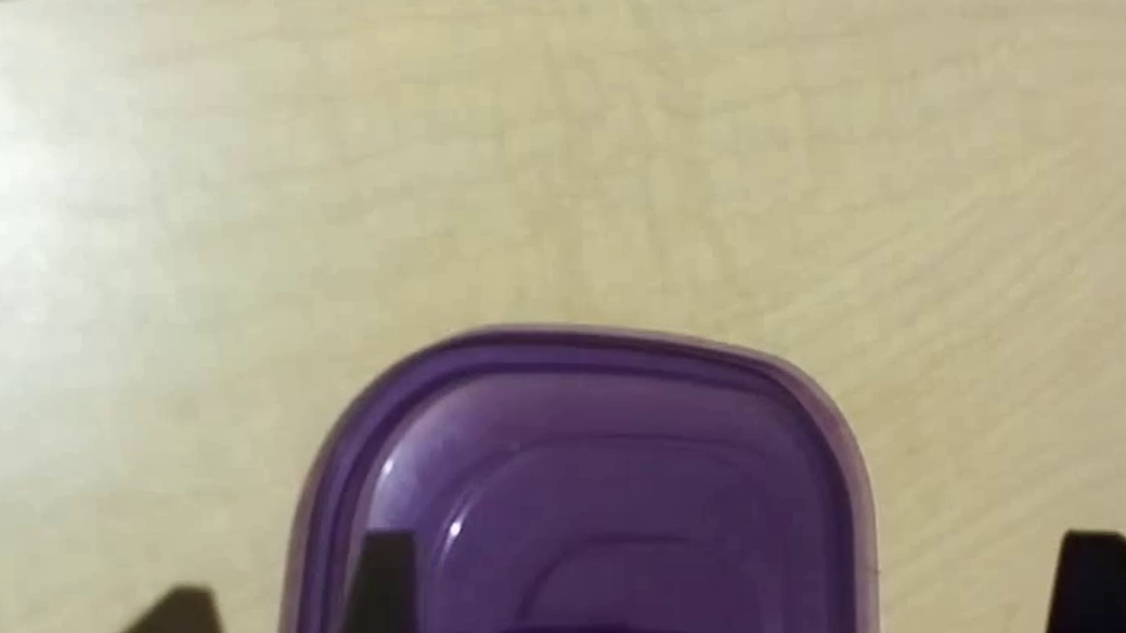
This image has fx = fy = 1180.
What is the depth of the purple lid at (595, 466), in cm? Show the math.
Real size ≈ 6.1 cm
Endpoints: (582, 625), (606, 334)
Apparent size = √((606 − 582)² + (625 − 334)²) = 292 px
Distance from the camera = focal length × real size / apparent size = 1180 × 6.1 / 292 = 24.7 cm
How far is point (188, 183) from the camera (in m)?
0.197
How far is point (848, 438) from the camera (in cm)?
29.5
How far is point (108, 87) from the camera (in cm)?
18.9
